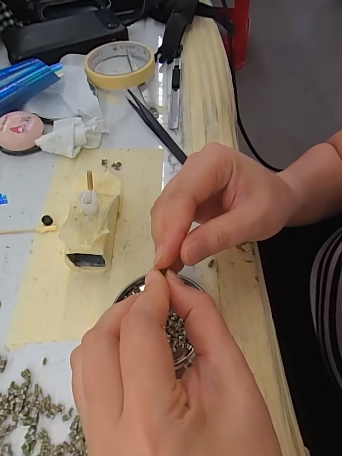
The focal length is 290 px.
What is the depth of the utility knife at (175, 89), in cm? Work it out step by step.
Edges: (175, 59), (173, 130)
Actual size across the line of sight: about 8.7 cm
Size in pixels = sqrt((175 - 173)^2 + (130 - 59)^2) = 71 px
Depth = focal length * actual size / size in pixels = 290 * 8.7 / 71 = 35.5 cm
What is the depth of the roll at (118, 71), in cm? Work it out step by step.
Edges: (84, 65), (155, 65)
Actual size across the line of sight: about 9.0 cm
Size in pixels = 155 - 84 = 71 px
Depth = focal length * actual size / size in pixels = 290 * 9.0 / 71 = 36.8 cm
